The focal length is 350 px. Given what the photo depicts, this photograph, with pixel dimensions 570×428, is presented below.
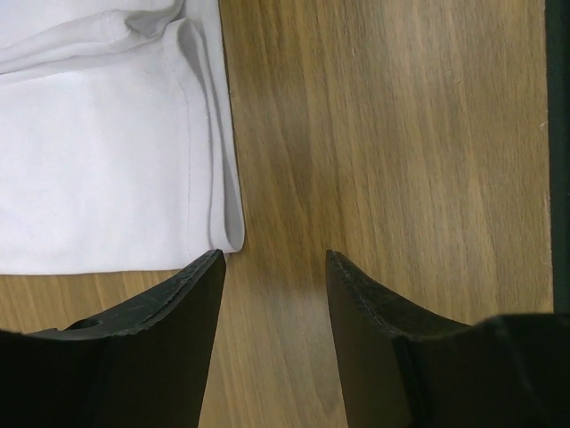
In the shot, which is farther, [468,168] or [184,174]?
[184,174]

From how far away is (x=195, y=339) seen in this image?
4.14 inches

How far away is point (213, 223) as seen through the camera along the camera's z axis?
0.178 m

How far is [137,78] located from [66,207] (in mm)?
81

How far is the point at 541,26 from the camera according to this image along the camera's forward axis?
14.0 cm

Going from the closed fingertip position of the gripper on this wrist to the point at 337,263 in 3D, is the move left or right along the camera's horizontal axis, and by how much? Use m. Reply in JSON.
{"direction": "right", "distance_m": 0.023}

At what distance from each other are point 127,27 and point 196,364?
0.160 m

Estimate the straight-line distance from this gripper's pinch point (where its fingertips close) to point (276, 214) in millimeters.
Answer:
30

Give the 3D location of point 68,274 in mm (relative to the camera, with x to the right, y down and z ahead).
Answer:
(-126, 32, 198)

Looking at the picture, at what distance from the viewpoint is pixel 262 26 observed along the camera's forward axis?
15.9 cm

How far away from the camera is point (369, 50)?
0.153 m

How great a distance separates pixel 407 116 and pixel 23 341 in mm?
154

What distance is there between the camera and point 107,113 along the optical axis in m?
0.178

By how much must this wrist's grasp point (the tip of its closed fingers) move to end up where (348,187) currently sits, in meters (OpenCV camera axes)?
(0.035, -0.031, 0.015)

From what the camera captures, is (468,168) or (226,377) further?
(226,377)

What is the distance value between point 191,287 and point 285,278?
0.081 m

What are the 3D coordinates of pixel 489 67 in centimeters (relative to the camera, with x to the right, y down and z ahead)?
(8.5, -6.4, 14.6)

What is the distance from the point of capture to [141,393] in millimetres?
68

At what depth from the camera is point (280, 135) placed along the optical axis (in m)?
0.166

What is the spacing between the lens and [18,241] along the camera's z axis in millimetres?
199

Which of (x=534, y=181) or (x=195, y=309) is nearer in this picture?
(x=195, y=309)

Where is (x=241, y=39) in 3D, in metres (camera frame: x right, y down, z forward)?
(-0.021, -0.084, 0.162)

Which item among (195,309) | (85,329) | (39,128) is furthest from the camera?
(39,128)

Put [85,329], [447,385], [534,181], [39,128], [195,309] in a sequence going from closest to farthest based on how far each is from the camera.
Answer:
[447,385]
[85,329]
[195,309]
[534,181]
[39,128]

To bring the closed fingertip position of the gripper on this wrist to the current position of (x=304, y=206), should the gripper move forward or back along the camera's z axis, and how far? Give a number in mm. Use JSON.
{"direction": "forward", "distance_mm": 20}

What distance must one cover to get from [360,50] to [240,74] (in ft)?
0.183

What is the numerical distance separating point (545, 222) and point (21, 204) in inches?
10.54
